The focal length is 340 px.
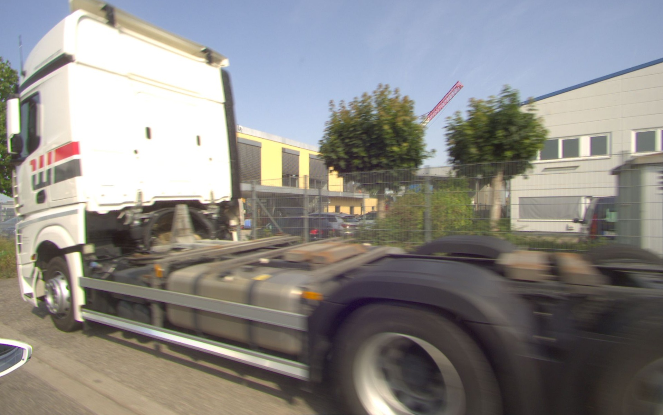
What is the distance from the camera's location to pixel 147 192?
4442 millimetres

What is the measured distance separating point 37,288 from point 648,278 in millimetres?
6661

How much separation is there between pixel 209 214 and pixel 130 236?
1147 mm

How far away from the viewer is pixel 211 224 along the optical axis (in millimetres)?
5244

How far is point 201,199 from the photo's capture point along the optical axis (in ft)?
17.1

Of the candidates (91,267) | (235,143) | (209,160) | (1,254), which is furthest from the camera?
(1,254)

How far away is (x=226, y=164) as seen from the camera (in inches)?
220

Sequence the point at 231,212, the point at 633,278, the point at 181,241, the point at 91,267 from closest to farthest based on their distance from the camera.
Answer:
the point at 633,278
the point at 91,267
the point at 181,241
the point at 231,212

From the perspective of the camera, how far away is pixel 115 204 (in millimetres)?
4115

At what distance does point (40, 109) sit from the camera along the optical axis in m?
4.57

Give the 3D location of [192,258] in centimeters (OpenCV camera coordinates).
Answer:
(-145, 45, 354)

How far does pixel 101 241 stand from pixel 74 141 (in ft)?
3.88

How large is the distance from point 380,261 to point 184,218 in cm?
286

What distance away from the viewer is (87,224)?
3.86 metres

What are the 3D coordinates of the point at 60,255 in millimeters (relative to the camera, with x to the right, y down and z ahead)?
(-3439, 511, 4293)

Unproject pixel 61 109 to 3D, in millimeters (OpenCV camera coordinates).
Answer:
(-3105, -1155, 3890)

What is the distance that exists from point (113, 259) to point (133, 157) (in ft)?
4.09

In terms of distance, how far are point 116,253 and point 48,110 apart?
183 centimetres

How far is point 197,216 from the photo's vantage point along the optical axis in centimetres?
513

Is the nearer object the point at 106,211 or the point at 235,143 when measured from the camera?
the point at 106,211

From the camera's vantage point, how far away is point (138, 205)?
4.37 meters

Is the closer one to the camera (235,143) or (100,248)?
(100,248)

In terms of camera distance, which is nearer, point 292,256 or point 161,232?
point 292,256
